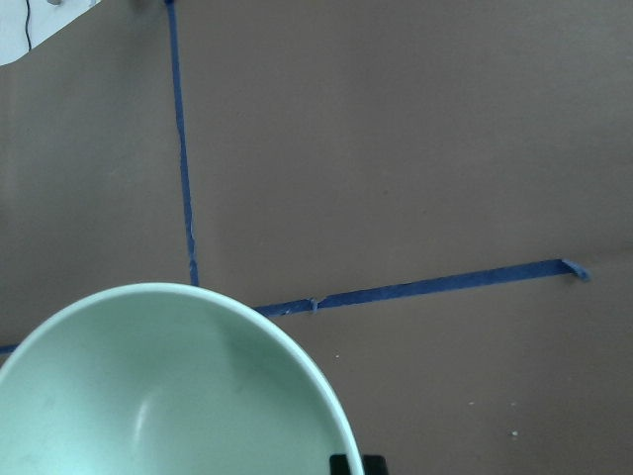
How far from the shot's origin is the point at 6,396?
0.162m

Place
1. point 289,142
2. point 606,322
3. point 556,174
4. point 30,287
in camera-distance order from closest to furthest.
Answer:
point 606,322 → point 556,174 → point 289,142 → point 30,287

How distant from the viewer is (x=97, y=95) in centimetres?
54.0

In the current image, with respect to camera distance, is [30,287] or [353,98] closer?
[353,98]

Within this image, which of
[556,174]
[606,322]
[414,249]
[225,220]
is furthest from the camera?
[225,220]

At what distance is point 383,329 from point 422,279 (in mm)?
47

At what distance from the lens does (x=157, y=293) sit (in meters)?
0.170

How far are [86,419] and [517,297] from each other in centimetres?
25.0

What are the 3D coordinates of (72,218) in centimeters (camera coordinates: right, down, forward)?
(-29.0, -2.1, 54.0)

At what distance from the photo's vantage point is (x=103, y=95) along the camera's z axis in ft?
1.752

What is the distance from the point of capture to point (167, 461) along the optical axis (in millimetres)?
186

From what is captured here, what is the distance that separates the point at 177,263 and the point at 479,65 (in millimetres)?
316

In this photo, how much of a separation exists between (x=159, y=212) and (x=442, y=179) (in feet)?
0.942

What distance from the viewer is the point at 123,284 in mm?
484

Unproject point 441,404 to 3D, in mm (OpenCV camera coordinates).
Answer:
(84, 114, 310)

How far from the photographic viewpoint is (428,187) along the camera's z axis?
0.330m

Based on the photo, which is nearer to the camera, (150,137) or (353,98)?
(353,98)

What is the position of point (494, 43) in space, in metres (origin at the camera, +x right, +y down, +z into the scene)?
(0.122, -0.134, 0.317)

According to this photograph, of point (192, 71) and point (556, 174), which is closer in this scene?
point (556, 174)

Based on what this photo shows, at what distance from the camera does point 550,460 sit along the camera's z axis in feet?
0.903

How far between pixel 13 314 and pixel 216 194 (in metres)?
0.360

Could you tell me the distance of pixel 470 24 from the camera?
32.7 cm

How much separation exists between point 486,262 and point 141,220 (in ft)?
1.133
